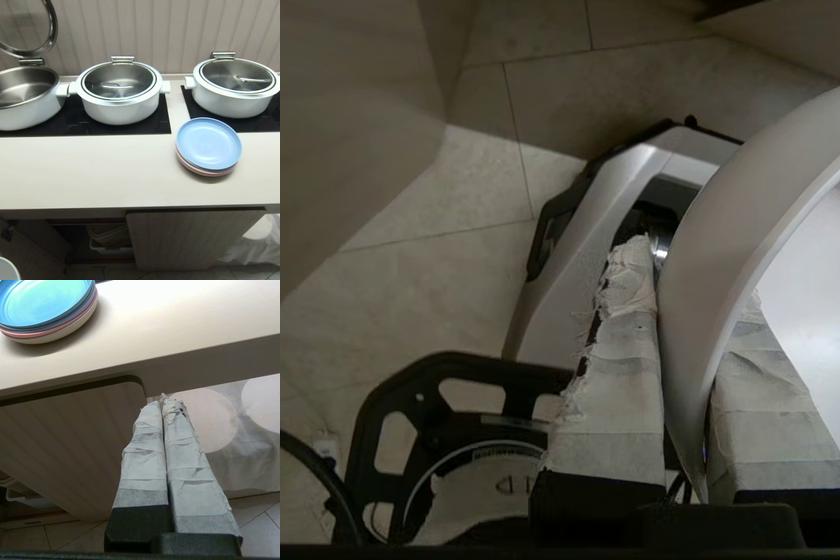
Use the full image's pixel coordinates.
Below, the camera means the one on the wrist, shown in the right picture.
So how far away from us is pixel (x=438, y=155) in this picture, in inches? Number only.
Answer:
43.7
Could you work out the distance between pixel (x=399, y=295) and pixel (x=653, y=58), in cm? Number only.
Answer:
77.5
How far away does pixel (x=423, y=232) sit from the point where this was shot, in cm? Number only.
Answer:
117.1
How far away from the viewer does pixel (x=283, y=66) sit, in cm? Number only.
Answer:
31.3
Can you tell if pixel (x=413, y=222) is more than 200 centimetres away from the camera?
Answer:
No.
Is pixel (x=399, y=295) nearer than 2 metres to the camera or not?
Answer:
Yes.
